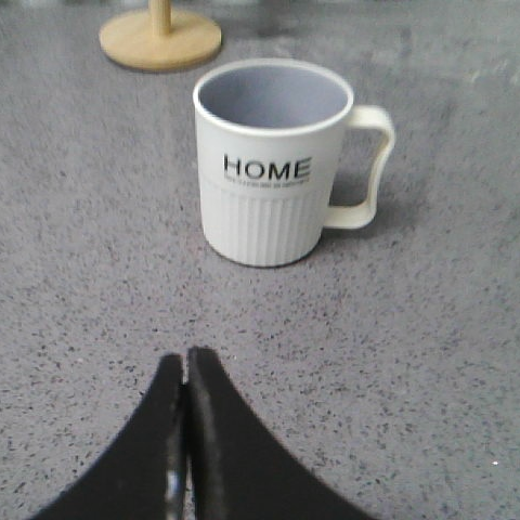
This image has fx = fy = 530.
The distance from the fingertips to the cup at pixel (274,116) is 23.3 cm.
